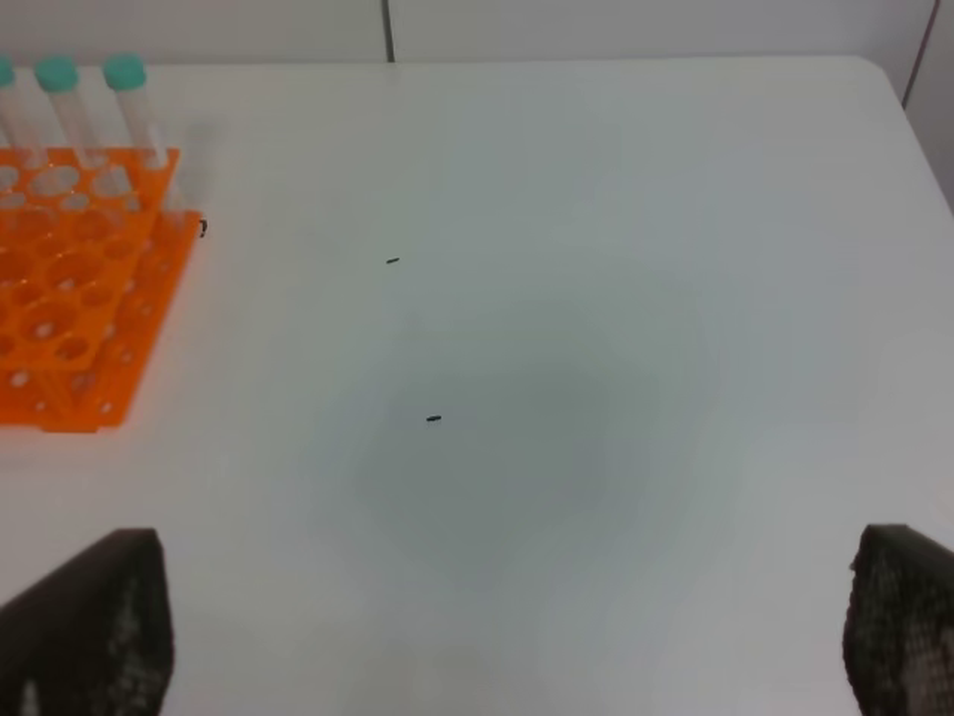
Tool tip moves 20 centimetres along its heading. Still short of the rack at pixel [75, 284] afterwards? yes
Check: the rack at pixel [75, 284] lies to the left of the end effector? yes
